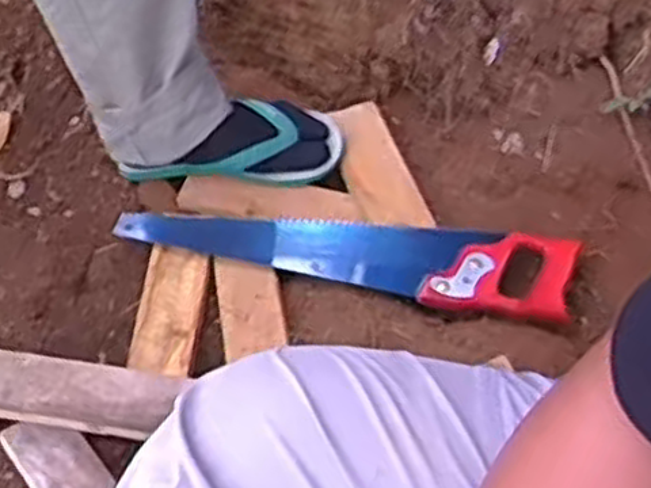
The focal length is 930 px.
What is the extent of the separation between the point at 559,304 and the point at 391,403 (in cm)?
31.6

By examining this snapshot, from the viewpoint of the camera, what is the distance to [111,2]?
0.859 meters

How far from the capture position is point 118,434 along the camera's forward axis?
0.849 metres

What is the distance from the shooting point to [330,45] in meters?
1.027

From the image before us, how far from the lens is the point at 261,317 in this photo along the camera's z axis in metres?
0.906

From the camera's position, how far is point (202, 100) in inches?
38.25

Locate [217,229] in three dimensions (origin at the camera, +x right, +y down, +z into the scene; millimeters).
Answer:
(-112, -15, 956)

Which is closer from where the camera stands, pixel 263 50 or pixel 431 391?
pixel 431 391

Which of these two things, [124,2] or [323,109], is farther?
[323,109]

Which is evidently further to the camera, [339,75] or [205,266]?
[339,75]

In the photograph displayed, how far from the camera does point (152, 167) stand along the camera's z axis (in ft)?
3.332

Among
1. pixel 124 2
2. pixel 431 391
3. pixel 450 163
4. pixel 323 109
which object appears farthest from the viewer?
pixel 323 109

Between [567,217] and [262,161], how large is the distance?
12.53 inches

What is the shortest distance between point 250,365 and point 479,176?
0.413 meters

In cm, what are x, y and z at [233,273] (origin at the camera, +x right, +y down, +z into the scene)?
(-9.2, 2.9, 93.0)

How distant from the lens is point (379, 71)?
3.327 ft

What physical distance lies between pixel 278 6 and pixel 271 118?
13.9 cm

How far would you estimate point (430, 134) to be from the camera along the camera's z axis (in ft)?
3.261

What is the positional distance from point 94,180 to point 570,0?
1.820 ft

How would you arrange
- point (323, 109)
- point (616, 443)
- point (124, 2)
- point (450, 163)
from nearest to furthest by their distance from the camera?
point (616, 443) < point (124, 2) < point (450, 163) < point (323, 109)

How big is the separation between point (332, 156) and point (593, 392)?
51.3cm

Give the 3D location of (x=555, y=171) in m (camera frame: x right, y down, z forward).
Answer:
(0.229, -0.072, 0.931)

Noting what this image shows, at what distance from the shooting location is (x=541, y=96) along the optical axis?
95.1cm
